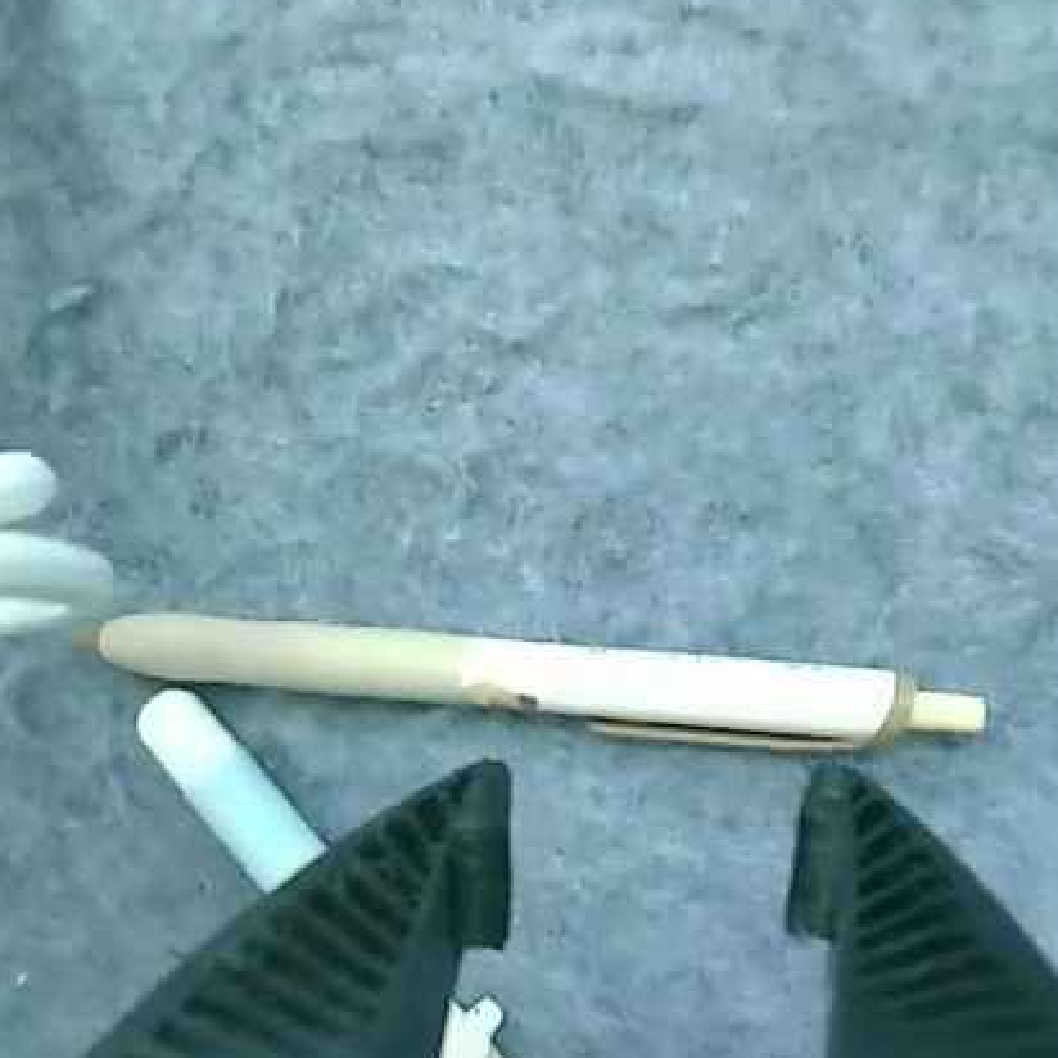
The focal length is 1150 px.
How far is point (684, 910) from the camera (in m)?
0.19
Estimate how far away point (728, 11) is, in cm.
16.5
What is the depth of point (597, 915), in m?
0.19
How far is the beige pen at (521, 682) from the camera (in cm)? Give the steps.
Actual size: about 14.2 cm
Edge pixels: (98, 647), (986, 721)
Apparent size = sqrt((986 - 98)^2 + (721 - 647)^2) = 891 px
Depth = focal length * actual size / apparent size = 1150 * 14.2 / 891 = 18.3 cm
